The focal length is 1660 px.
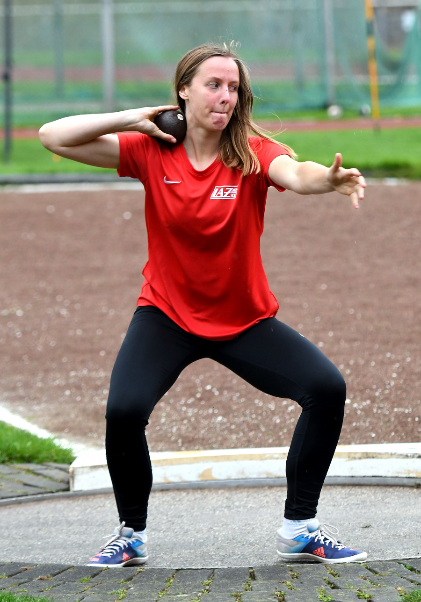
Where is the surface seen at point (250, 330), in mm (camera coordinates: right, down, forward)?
(170, 126, 7059)

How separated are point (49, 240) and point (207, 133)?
13.5 m

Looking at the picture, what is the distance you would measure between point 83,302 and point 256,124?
9.08 metres

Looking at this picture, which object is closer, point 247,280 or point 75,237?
point 247,280

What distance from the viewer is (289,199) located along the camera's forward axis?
73.6 feet

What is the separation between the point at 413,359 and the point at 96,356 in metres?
2.75

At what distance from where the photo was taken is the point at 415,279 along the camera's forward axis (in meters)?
16.6

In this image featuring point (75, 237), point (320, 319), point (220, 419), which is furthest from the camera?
point (75, 237)

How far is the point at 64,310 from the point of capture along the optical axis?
16187mm

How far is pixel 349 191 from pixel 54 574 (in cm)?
192

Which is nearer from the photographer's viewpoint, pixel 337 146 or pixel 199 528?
pixel 199 528

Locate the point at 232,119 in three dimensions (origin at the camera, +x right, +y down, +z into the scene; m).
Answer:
(0.10, -0.78, 7.19)

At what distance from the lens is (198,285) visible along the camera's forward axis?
22.8ft

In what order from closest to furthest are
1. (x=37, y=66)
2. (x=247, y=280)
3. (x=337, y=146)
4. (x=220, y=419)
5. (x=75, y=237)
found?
(x=247, y=280), (x=220, y=419), (x=75, y=237), (x=337, y=146), (x=37, y=66)

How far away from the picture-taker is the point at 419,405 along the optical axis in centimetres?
1084

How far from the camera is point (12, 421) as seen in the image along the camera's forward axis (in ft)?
37.6

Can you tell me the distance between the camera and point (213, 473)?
363 inches

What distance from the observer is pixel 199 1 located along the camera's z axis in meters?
44.7

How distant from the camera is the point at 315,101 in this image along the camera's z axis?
143ft

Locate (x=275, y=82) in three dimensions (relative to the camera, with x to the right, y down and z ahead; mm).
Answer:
(1688, -5687, 43281)

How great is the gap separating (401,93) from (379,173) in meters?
20.8

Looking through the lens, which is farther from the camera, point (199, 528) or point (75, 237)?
point (75, 237)

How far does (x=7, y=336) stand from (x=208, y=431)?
183 inches
